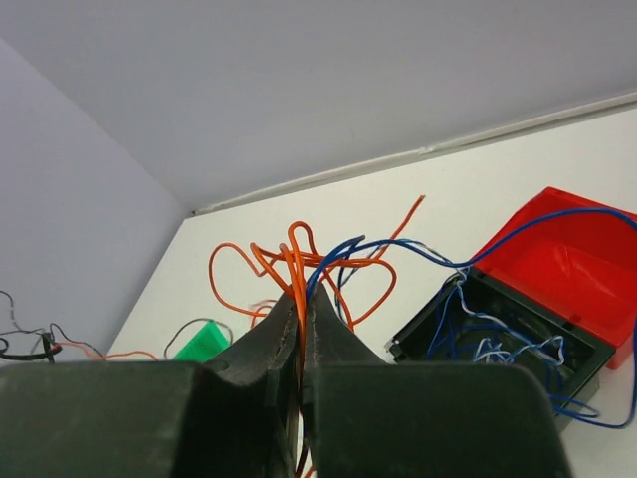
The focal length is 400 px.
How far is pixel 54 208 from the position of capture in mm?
747

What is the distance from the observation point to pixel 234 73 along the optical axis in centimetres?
66.7

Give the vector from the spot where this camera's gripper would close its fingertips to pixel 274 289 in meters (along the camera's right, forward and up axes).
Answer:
(-0.071, 0.499, -0.059)

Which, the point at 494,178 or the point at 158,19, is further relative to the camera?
the point at 158,19

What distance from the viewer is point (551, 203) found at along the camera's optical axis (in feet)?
1.37

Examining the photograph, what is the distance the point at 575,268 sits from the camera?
1.375 feet

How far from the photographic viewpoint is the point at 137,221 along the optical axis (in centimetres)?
89.5

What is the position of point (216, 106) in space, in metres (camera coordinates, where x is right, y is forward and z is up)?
(-0.195, 0.735, 0.254)

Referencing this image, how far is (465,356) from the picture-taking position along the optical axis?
1.374 ft

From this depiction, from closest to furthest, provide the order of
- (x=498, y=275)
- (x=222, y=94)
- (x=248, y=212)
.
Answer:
(x=498, y=275), (x=222, y=94), (x=248, y=212)

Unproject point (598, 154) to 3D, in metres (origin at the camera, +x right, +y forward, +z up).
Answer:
(0.357, 0.499, 0.112)

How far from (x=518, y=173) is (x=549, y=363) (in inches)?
11.06

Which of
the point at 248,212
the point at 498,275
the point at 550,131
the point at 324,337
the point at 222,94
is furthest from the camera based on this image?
the point at 248,212

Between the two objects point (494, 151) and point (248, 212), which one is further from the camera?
point (248, 212)

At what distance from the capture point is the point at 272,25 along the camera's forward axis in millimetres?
585

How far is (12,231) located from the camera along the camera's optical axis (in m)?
0.68

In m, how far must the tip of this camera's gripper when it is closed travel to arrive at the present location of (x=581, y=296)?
0.37

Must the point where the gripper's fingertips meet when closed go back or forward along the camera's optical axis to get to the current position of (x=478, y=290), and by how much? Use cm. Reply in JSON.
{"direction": "forward", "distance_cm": 26.0}

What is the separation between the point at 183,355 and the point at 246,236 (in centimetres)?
30.5

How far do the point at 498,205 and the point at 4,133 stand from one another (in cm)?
83.1

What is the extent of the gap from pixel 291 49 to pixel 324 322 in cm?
60.2

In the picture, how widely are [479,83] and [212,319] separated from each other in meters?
0.57

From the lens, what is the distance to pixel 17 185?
2.291ft

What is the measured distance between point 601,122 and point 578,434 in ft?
1.35

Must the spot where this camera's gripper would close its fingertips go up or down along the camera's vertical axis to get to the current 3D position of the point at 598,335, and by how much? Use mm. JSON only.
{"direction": "down", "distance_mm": 53}

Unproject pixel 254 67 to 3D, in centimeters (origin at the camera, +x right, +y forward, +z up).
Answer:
(-11.0, 65.0, 29.0)
